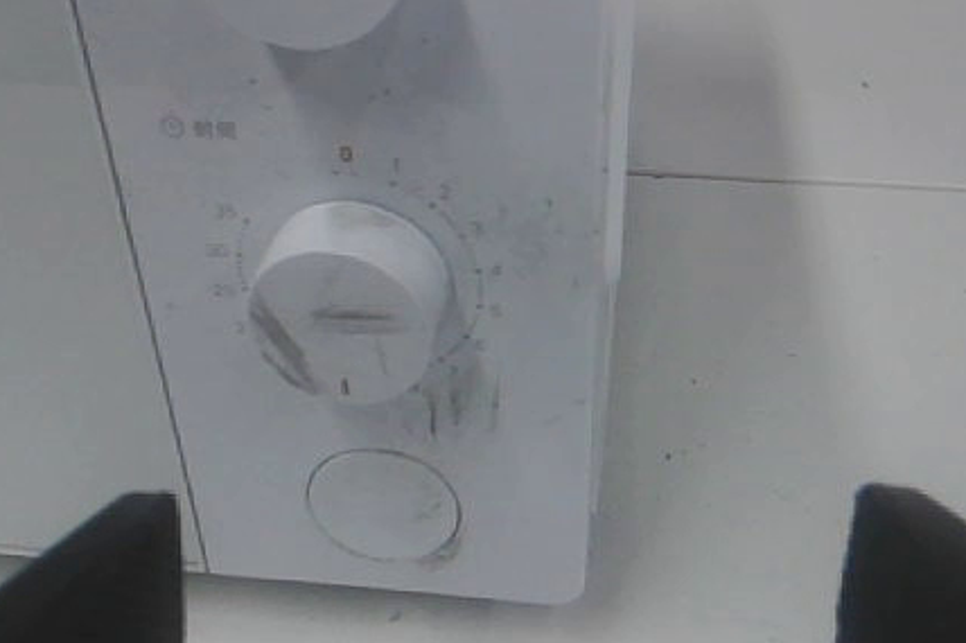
1. How far must you still advance to be level with the round door button @ column 384, row 506?
12.1 cm
2. From the wrist camera view, is the round door button @ column 384, row 506 on the gripper's left side? (yes/no)
Yes
